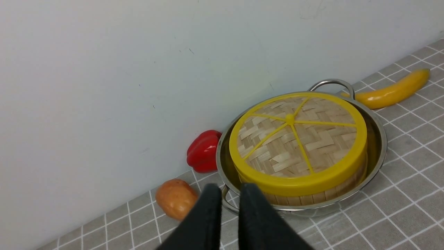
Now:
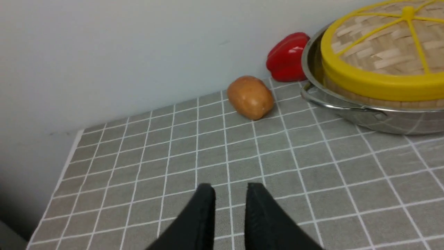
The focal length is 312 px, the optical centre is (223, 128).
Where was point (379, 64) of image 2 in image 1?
[276, 168]
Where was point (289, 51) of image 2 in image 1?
[205, 151]
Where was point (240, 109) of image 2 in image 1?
[171, 215]
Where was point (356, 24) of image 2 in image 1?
[253, 126]
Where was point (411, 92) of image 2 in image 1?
[304, 190]
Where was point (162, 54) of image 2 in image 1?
[84, 173]
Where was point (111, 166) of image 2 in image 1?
out of view
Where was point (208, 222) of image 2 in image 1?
on the gripper
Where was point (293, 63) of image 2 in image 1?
[210, 159]
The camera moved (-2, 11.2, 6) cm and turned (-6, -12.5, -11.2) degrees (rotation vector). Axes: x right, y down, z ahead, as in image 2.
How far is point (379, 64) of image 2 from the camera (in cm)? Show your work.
Same point in image 1: (276, 168)
Lens distortion: small
Without the rotation = (276, 168) rotated by (6, 12.5, 11.2) degrees = (342, 153)
Parallax in y = 153 - 64 = 89 px
Pixels from centre = 153 - 128 = 25 px
Depth = (focal length * move down - pixels from centre * move ahead) / parallax = (312 * 11.2 - 25 * 6) / 89 = (3494.4 - 150) / 89 = 3344.4 / 89 = 37.6 cm
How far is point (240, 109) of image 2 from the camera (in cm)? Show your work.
Same point in image 1: (171, 215)
Lens distortion: small
Without the rotation = (171, 215) rotated by (6, 12.5, 11.2) degrees = (227, 175)
Parallax in y = 175 - 109 = 66 px
Pixels from centre = 175 - 128 = 47 px
Depth = (focal length * move down - pixels from centre * move ahead) / parallax = (312 * 11.2 - 47 * 6) / 66 = (3494.4 - 282) / 66 = 3212.4 / 66 = 48.7 cm
